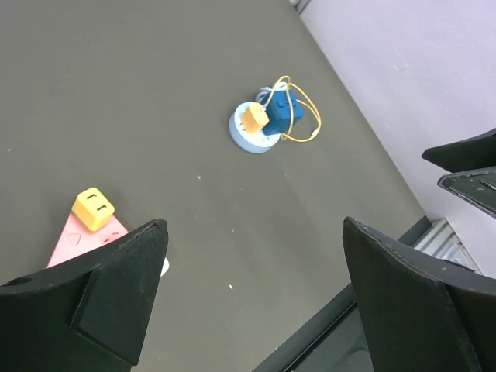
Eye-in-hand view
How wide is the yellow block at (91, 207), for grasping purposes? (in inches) 1.8 inches
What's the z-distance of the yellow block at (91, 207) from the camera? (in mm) 351 millimetres
